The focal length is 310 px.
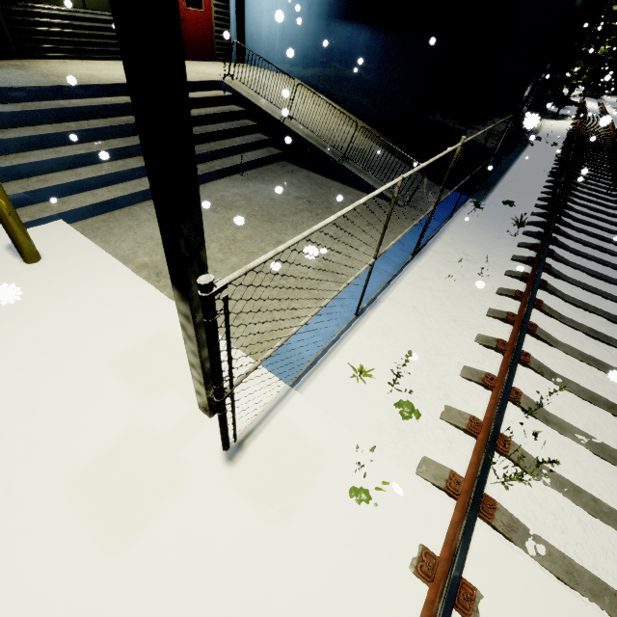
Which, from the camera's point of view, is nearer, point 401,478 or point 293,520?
point 293,520

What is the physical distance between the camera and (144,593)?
2148 millimetres

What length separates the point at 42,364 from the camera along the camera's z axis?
3279 millimetres

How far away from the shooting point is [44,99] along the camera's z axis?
6219 mm

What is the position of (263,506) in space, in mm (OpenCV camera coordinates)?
(-380, 1679, 2615)

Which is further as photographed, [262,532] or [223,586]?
[262,532]

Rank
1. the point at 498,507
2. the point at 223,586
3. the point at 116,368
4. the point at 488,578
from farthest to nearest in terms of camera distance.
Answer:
the point at 116,368 → the point at 498,507 → the point at 488,578 → the point at 223,586

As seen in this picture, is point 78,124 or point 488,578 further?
point 78,124

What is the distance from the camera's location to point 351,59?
9.93m

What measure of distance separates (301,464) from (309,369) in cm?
119

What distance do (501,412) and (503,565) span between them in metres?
1.39

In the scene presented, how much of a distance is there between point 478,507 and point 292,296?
132 inches

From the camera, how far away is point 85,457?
8.86 ft

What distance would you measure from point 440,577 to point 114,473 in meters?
2.77

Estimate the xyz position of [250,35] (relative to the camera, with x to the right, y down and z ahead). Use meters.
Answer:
(-2.17, -10.17, 11.48)

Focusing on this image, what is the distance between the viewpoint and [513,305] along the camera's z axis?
525 centimetres

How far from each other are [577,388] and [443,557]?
121 inches

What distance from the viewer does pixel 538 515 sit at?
290cm

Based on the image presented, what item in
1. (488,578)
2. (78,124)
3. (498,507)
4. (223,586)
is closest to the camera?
(223,586)

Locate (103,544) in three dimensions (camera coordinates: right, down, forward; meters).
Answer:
(-1.53, 1.76, 2.31)

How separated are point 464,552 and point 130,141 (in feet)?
28.3

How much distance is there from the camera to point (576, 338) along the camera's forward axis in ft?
16.0

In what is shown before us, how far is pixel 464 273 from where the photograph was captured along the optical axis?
6.00 metres
